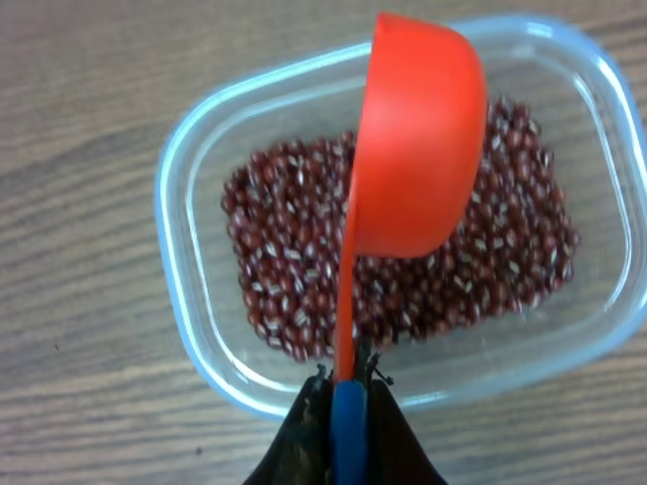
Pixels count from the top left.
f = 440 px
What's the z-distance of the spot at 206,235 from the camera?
17.5 cm
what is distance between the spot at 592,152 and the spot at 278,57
16.2 cm
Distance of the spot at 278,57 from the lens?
22.2 cm
